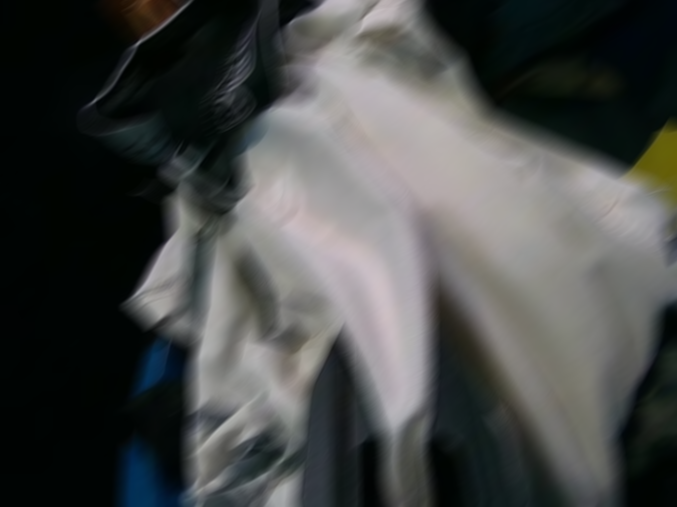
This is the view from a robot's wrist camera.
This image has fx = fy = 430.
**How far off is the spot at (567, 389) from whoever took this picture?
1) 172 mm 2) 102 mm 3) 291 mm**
2

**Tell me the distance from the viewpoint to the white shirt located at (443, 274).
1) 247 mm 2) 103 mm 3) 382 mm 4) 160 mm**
2

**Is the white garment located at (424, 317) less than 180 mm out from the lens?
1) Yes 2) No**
1

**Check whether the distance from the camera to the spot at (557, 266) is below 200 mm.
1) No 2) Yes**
2

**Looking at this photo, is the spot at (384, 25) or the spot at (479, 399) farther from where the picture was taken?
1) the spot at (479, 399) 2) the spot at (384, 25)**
2

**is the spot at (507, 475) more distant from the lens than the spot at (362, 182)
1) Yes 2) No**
2

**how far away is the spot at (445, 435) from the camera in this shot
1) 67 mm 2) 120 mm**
1

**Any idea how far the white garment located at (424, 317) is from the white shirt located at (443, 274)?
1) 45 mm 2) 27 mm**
2

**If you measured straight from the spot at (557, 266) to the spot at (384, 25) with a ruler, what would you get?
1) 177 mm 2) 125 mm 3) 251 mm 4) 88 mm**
2

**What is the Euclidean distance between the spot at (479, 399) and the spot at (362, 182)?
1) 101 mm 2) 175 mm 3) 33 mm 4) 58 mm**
4

